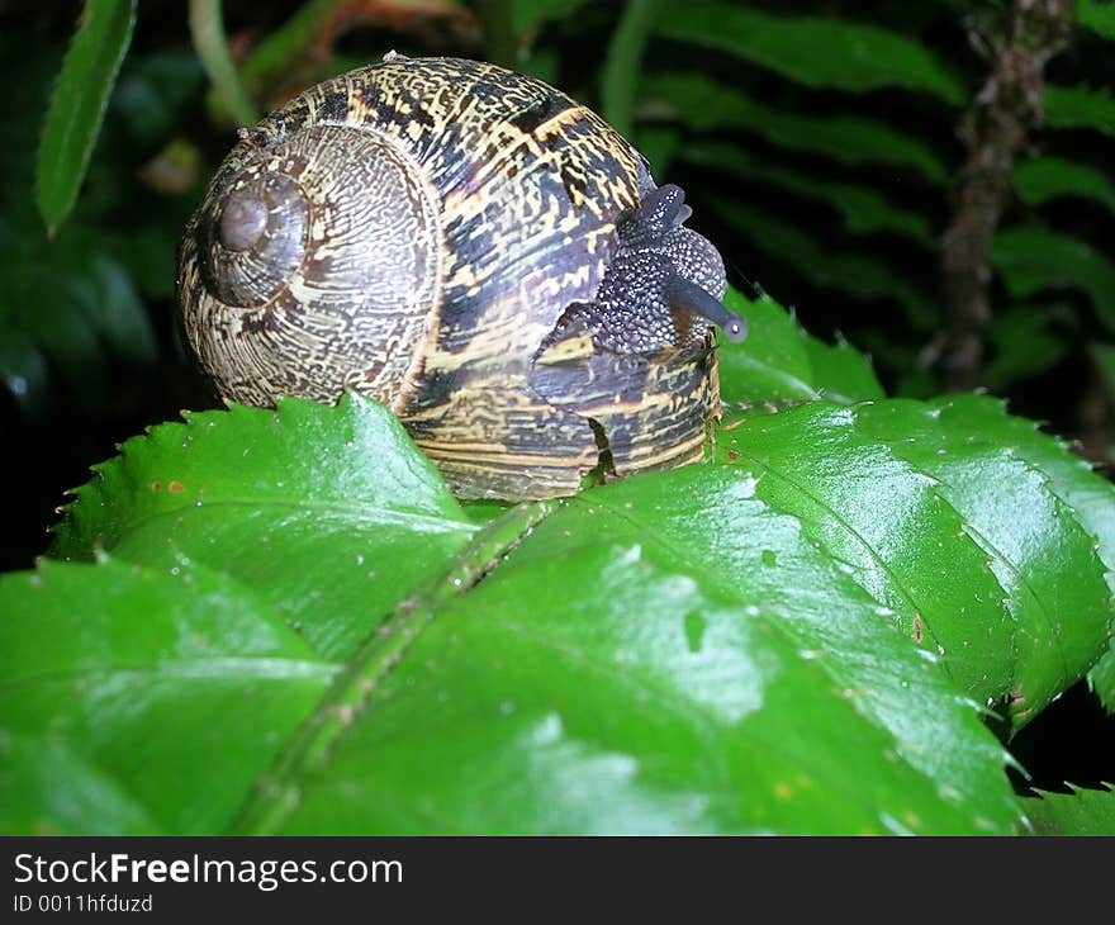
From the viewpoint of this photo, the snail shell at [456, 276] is 0.096 meters away.
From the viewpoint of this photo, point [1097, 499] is 0.104 meters away.
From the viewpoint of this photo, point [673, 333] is 0.100 meters away.
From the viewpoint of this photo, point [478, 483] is 0.099 meters away.
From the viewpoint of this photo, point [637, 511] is 0.088 meters away.
